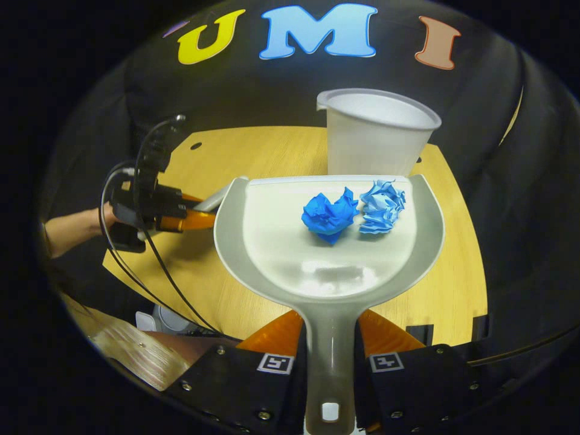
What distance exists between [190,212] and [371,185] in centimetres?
26.5

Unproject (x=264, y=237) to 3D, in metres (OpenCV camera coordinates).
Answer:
(-0.025, 0.022, 0.185)

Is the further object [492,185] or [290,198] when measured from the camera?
[492,185]

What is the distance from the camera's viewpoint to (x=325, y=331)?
9.4cm

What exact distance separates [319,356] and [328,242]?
11.2cm

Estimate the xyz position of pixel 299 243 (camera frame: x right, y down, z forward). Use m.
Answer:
(0.008, 0.027, 0.176)

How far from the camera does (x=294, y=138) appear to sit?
1.973 feet

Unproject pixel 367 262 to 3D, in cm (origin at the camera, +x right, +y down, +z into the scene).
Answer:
(6.5, 4.4, 15.2)

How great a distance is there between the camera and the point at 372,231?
0.524 ft

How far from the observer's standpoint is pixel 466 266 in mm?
290

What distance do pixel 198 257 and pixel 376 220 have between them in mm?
391

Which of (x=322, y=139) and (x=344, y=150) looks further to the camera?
(x=322, y=139)

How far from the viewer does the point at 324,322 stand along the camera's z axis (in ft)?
0.327

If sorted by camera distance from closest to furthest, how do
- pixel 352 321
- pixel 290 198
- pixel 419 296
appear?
pixel 352 321 → pixel 290 198 → pixel 419 296

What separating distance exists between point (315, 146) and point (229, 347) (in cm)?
59.5

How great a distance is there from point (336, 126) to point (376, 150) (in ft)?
0.269

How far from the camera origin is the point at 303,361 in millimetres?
69

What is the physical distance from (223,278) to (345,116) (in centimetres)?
39.8

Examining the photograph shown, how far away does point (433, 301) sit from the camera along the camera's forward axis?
0.270 metres

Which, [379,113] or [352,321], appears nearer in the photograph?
[352,321]

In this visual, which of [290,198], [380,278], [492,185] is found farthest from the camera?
[492,185]

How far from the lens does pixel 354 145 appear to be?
28.6cm

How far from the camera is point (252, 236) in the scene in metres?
0.188
